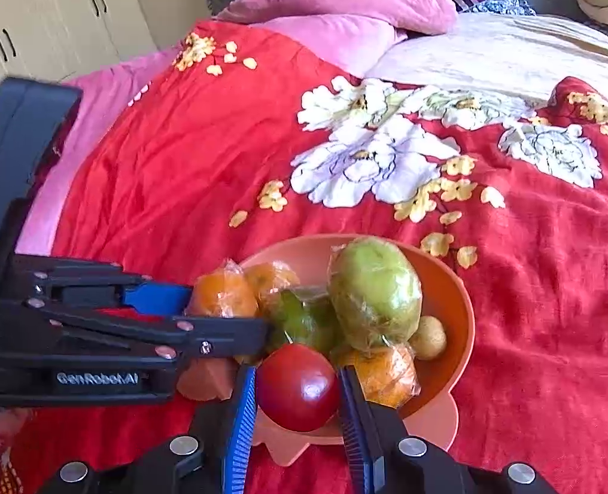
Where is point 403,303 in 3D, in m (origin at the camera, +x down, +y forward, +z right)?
(0.023, 0.146, 0.041)

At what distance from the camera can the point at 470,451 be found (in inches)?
4.99

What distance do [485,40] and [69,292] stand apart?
3.305 ft

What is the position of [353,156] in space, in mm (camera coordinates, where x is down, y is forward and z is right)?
(-84, 330, 46)

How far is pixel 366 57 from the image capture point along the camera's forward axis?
606 mm

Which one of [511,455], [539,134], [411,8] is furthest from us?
[411,8]

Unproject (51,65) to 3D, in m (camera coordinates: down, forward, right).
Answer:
(-1.214, 1.719, -1.579)

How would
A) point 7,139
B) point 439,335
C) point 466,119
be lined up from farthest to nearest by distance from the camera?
point 466,119
point 439,335
point 7,139

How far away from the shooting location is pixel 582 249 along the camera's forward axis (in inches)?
7.36

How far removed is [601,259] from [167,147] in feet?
1.31

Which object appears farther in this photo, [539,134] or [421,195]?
[539,134]

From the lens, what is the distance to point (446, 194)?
25.7 cm

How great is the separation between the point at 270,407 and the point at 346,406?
2.6cm

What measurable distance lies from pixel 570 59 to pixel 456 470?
873mm

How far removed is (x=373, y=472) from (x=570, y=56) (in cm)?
92.2

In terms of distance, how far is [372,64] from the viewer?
63.6cm

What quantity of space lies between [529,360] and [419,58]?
0.68 m

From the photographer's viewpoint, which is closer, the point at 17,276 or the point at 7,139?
the point at 7,139

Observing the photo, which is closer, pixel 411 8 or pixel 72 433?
pixel 72 433

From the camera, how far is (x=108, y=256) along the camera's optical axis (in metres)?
0.33

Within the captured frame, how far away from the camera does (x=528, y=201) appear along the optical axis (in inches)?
8.93

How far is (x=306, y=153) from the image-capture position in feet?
1.20

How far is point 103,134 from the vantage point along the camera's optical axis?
1.185ft
